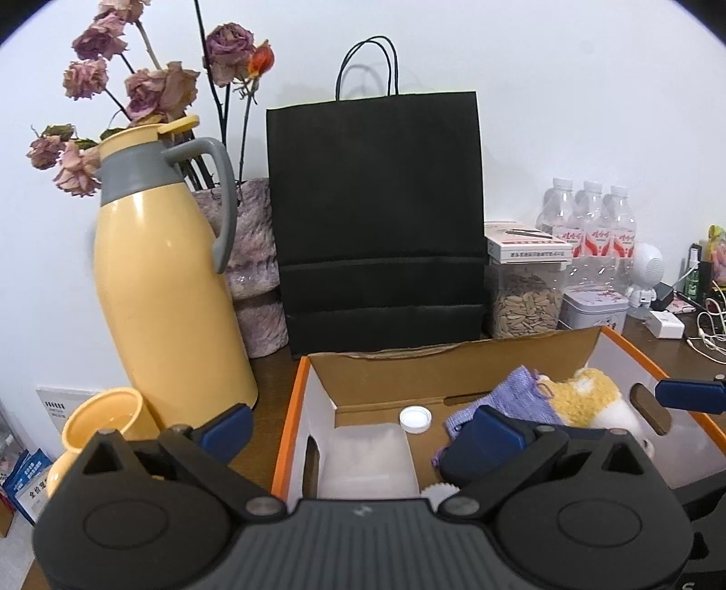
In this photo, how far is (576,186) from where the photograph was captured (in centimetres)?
44.6

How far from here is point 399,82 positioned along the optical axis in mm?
400

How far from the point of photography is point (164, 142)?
0.778 ft

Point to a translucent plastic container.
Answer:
(367, 459)

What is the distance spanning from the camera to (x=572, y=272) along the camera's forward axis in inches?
18.02

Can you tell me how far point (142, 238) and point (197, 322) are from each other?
94 millimetres

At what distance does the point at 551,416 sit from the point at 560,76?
0.545m

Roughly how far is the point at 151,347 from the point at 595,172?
2.220 feet

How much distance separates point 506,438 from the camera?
102 millimetres

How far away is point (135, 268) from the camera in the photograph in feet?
0.779

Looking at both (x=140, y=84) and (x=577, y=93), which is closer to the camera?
(x=140, y=84)

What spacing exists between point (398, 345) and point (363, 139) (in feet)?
0.869

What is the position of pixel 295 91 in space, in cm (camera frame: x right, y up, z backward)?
(-10.2, 34.9, -40.1)

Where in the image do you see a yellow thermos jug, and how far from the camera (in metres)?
[172,282], 0.258 metres

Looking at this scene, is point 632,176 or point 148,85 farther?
point 632,176

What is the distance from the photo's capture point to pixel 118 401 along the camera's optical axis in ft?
0.879

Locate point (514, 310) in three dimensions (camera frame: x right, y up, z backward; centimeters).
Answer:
(19.8, 2.3, -41.3)

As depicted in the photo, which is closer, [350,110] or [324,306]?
[350,110]

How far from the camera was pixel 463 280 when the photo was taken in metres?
0.406
